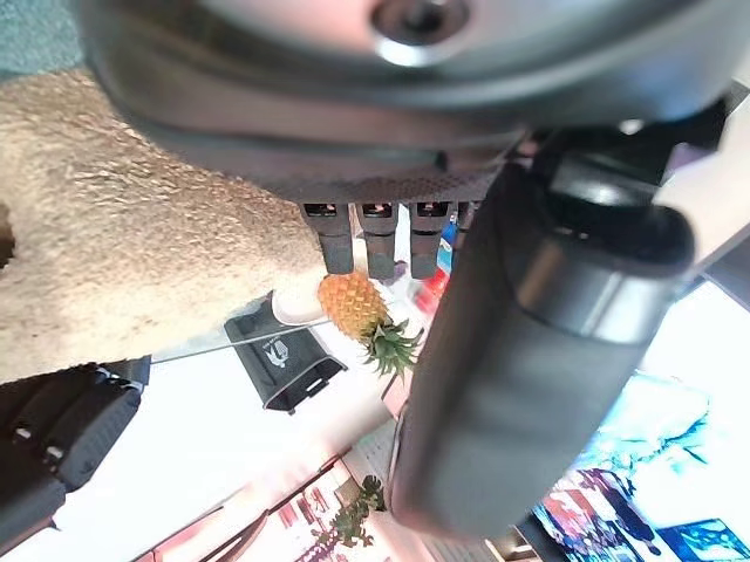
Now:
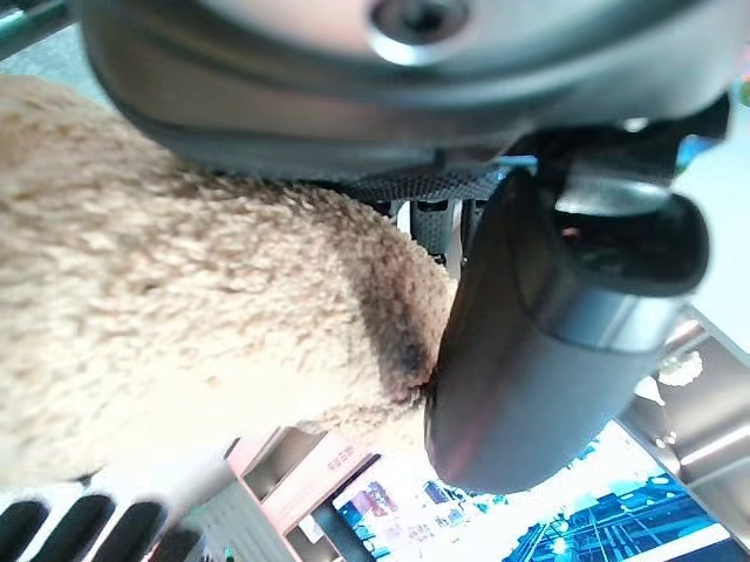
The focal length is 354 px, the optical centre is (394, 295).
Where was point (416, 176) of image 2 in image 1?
on the gripper
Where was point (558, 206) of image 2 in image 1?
moved
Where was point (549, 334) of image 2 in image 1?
on the gripper
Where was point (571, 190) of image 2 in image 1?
moved
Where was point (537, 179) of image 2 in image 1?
on the gripper
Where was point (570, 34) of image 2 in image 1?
on the gripper
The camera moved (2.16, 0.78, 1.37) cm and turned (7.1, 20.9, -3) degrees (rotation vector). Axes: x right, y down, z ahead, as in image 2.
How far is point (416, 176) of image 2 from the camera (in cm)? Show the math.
Same point in image 1: it moves with the camera, so can't triangulate
Estimated depth ≈ 6.6 cm
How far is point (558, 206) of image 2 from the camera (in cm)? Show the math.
Same point in image 1: it moved, so can't triangulate
Estimated depth ≈ 5.4 cm
